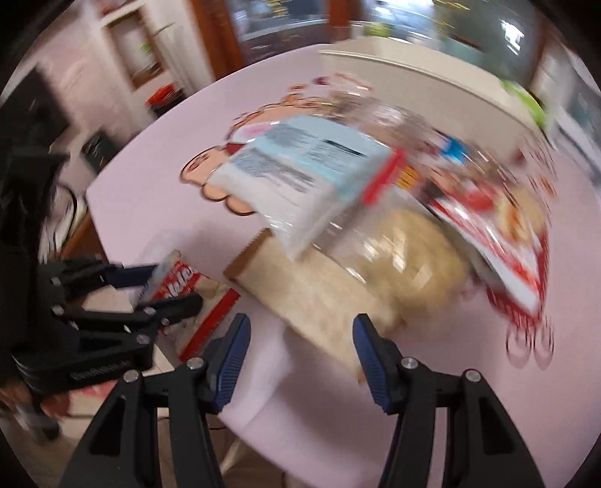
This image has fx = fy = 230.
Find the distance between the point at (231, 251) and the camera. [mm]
About 190 mm from the camera.
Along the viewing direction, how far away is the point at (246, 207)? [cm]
Depth: 20.9 cm.
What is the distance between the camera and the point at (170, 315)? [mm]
That's 127 mm.
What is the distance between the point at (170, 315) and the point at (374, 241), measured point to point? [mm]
Close to 136 mm.
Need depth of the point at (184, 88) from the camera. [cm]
The camera is 104.1 cm from the point at (184, 88).
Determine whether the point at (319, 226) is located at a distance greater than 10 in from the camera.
no
